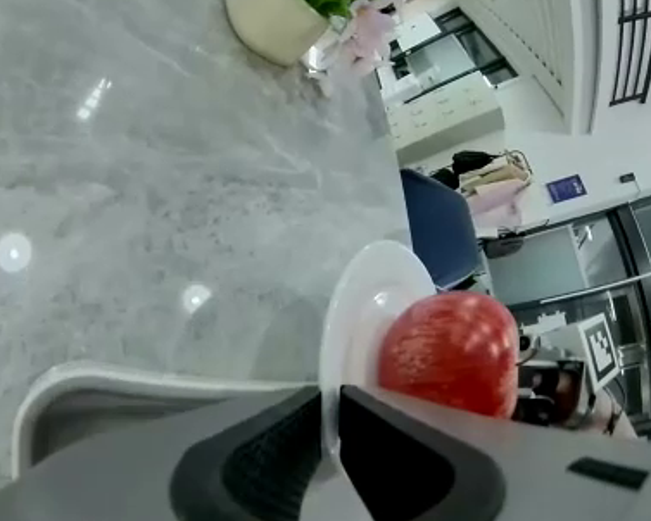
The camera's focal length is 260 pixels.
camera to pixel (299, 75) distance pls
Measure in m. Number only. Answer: 0.261
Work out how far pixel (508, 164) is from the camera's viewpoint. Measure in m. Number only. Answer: 2.594
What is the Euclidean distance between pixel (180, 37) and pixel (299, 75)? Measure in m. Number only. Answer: 0.150
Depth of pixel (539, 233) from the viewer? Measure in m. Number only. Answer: 2.862
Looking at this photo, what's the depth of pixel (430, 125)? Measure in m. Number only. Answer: 3.468
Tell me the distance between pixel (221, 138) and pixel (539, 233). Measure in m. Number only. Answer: 3.958
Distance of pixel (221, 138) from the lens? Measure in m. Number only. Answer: 0.154
